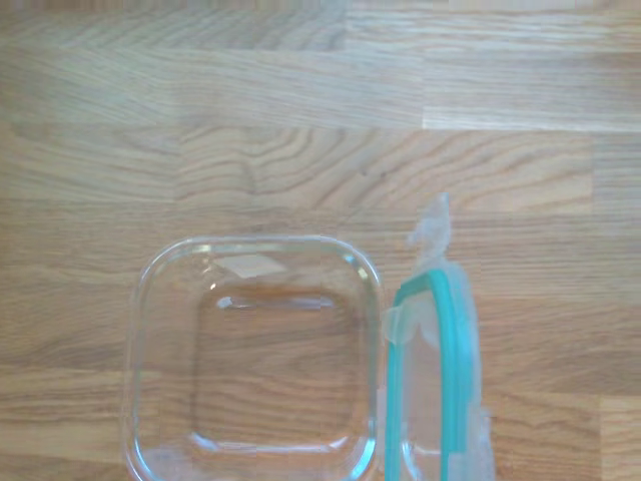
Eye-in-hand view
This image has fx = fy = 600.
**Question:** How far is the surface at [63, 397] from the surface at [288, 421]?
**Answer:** 13.2 centimetres

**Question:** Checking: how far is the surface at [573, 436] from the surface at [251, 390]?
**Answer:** 18.0 centimetres

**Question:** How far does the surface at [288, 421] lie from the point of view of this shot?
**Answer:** 34.1 centimetres

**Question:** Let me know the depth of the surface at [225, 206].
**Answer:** 36.9 centimetres

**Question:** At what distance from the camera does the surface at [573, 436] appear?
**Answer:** 33.1 centimetres

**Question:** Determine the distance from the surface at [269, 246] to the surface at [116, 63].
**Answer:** 15.8 centimetres

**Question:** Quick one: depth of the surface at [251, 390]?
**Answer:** 34.6 centimetres

